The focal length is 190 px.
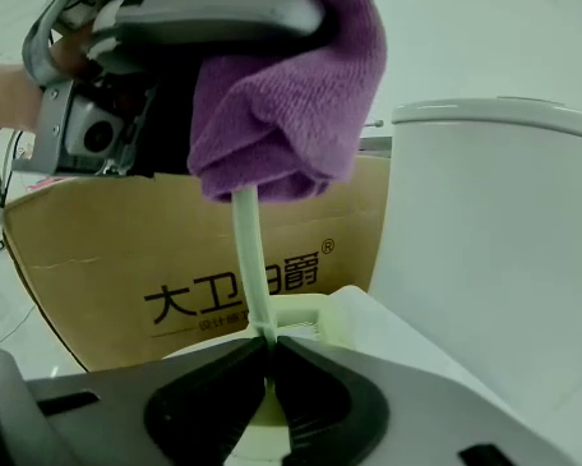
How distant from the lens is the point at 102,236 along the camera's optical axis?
20.8 cm

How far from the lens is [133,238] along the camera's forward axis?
0.766 feet

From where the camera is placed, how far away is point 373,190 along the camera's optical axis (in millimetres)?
432

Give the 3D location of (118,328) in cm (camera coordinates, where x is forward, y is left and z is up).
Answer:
(24.1, 30.6, -17.0)

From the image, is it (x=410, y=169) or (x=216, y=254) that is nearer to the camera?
(x=410, y=169)

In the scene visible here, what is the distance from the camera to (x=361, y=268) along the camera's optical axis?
1.620ft

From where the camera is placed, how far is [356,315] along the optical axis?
256mm

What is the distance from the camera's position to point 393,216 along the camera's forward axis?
29.1 centimetres

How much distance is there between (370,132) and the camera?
0.531 meters

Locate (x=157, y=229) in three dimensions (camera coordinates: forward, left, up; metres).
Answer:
(0.250, 0.199, 0.008)

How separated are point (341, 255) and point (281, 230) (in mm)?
172

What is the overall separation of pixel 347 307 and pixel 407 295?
10.1cm

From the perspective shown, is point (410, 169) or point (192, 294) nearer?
point (410, 169)

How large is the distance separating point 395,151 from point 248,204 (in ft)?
0.913

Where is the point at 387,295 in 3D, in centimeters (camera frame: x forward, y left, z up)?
(31.6, -17.1, -10.7)

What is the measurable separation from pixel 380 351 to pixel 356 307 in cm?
7.9

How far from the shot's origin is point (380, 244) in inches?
12.78

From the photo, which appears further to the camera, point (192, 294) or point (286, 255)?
point (286, 255)

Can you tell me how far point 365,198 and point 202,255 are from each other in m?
0.362

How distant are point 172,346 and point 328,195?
1.425 ft

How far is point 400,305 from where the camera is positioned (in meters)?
0.292
